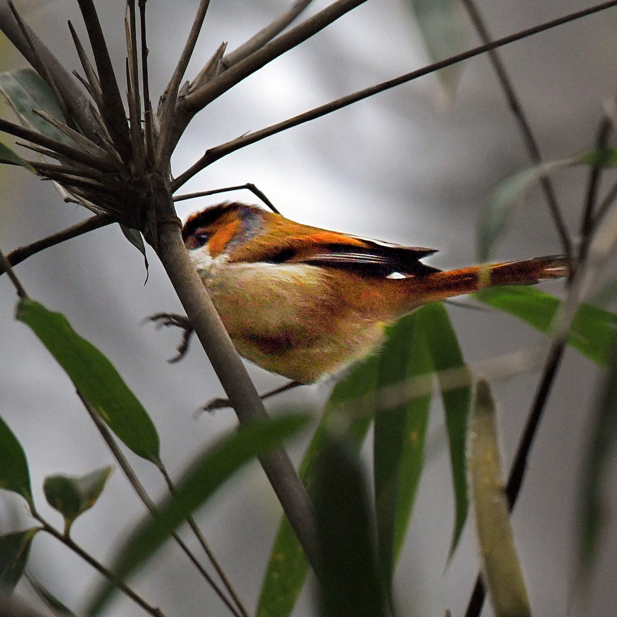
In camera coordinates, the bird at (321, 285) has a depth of 0.30 meters.
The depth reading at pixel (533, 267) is 0.25 meters.
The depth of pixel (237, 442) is 0.18 meters.
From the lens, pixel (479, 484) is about 0.19 meters away.
